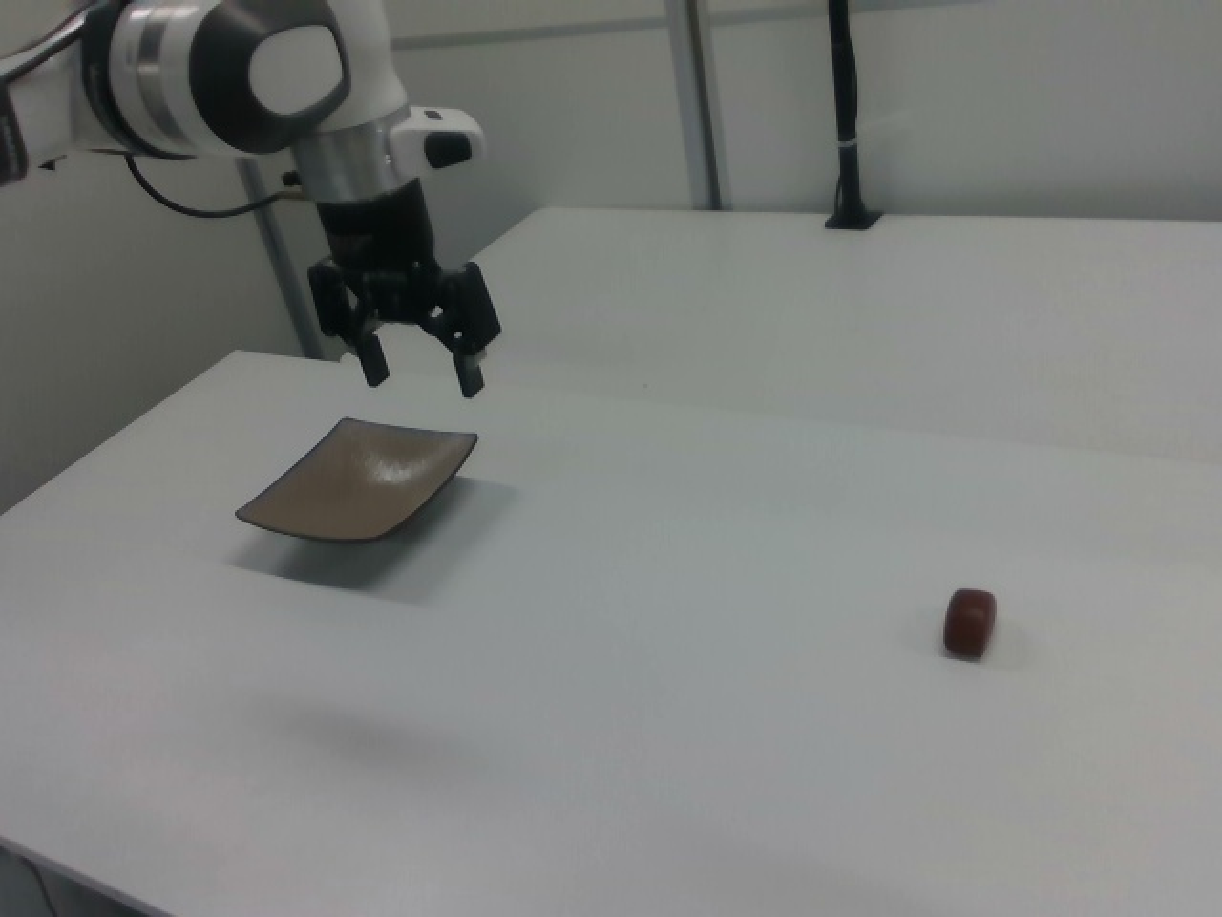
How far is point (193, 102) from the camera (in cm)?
66.3
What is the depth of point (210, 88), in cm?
65.9
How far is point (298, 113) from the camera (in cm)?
69.2
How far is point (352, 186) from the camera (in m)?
0.779
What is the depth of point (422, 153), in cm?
79.1
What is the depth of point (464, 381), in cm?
87.2
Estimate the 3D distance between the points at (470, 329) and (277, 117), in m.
0.211
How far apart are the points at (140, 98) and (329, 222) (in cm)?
15.7
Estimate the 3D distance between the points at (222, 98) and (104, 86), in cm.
9.1
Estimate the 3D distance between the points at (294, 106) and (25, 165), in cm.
16.1
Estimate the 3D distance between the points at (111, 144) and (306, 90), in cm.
13.9
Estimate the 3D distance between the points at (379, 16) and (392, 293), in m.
0.190
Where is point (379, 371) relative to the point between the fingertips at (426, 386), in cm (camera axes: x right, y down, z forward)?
-4.1, -1.3, 1.5
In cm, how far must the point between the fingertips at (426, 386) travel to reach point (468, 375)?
5.4
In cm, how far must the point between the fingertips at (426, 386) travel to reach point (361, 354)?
5.6
